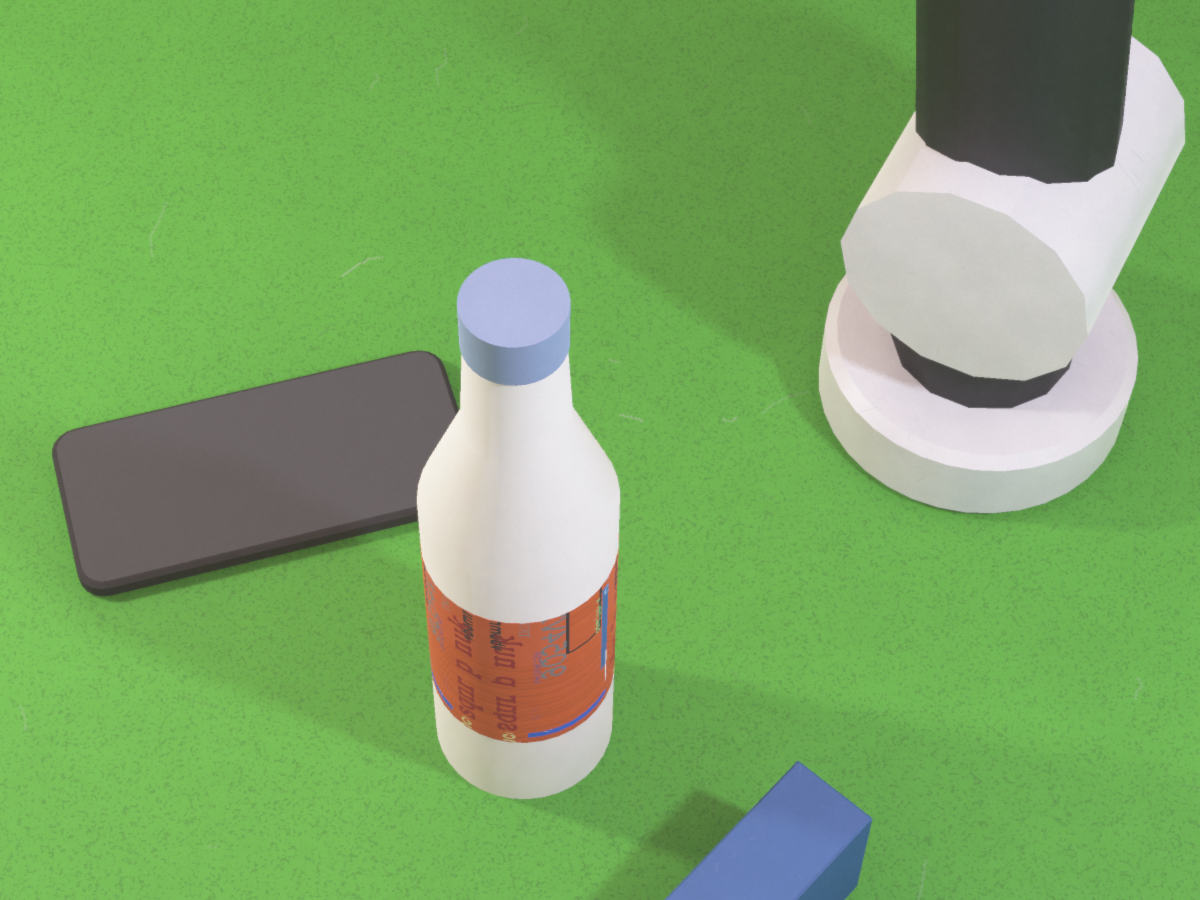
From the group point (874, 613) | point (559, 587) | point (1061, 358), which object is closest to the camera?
point (559, 587)

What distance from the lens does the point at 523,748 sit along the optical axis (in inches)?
31.82

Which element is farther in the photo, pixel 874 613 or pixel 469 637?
pixel 874 613

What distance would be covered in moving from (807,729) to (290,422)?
0.720 feet

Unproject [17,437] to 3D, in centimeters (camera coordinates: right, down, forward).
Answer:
(-21.3, -0.5, 91.8)

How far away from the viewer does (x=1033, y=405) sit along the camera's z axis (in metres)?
0.89

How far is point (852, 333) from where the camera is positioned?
906 millimetres

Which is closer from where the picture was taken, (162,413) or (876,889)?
(876,889)

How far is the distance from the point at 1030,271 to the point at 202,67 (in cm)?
38.8

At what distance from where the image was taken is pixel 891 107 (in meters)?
1.02

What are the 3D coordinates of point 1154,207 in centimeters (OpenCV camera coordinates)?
(21.8, -9.5, 98.7)

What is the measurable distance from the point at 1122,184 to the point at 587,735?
249 mm

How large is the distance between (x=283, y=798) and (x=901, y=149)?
29.6 centimetres

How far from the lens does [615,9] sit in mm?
1045

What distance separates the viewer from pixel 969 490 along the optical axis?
0.89 m

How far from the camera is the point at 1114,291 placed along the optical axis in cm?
92.3

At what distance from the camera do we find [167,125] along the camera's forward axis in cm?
100.5

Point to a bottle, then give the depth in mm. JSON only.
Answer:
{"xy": [519, 548], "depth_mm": 717}
